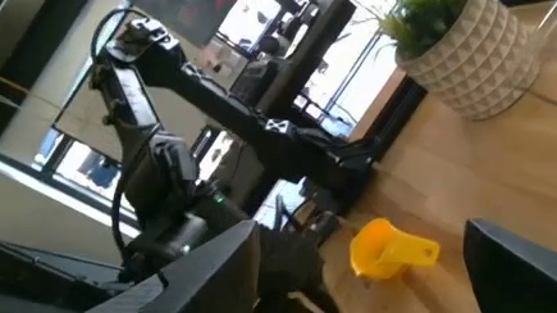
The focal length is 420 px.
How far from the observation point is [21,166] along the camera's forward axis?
3209mm

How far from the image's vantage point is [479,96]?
467 millimetres

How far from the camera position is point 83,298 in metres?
0.642

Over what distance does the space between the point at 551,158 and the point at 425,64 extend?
168mm

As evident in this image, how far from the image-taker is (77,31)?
3.147m

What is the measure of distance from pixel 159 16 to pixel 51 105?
221.6 cm

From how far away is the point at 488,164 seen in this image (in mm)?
449

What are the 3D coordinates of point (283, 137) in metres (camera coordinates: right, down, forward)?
(0.010, -0.028, 0.639)

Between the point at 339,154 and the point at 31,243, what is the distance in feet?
10.459

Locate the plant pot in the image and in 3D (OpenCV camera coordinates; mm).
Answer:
(470, 31), at (209, -136, 429)

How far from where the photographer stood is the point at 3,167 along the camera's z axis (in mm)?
3127

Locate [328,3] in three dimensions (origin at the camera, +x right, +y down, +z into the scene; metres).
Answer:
(0.132, -0.394, 1.065)

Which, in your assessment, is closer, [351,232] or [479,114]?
[479,114]

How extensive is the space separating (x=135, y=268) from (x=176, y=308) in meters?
0.330

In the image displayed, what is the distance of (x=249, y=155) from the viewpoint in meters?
1.221

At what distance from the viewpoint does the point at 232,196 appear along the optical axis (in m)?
1.140

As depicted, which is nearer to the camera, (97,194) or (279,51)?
(279,51)

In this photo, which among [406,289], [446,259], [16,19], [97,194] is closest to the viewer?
[446,259]
